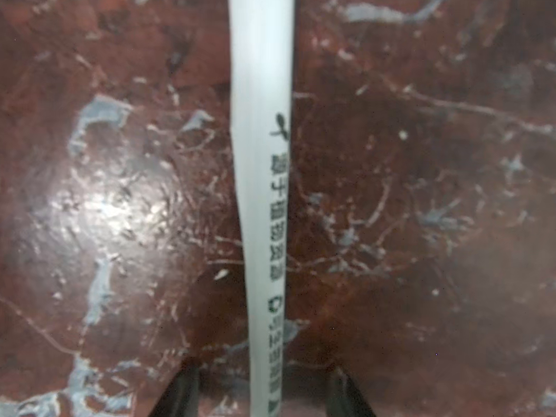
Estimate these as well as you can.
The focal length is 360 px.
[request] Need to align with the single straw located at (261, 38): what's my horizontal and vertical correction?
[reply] 0.00 m to the left; 0.08 m up
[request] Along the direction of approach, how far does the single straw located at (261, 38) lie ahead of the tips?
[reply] 0.01 m
